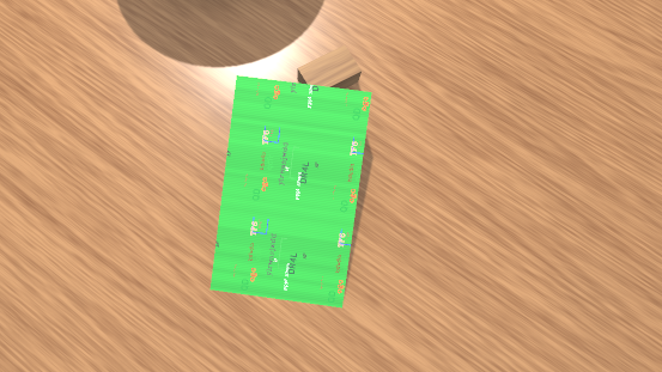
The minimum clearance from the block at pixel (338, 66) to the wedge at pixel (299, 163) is 0.6 centimetres.
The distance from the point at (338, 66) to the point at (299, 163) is 8.5 centimetres.
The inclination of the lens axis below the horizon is 74°.
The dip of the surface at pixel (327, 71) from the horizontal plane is 0°.
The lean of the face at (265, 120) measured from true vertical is 74°.
